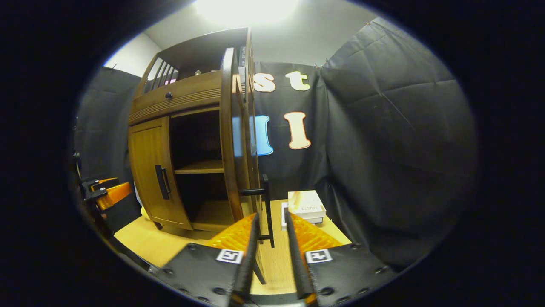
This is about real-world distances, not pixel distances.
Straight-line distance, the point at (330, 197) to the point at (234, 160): 46.1 in.
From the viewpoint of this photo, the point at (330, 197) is 42.8 in away.
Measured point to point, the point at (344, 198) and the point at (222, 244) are 39.8 in apart.
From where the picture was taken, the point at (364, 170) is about 26.7 in away.
